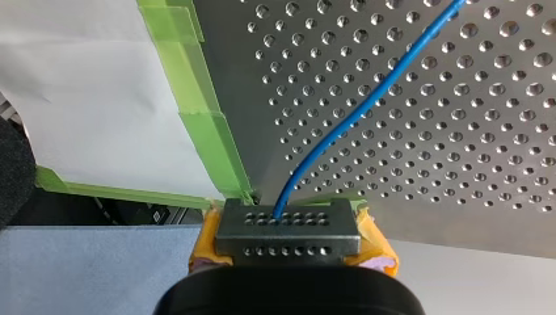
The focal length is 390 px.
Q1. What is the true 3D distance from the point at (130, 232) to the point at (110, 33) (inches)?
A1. 9.8 inches

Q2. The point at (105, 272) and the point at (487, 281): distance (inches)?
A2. 18.7 inches

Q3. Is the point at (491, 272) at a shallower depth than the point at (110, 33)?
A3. no

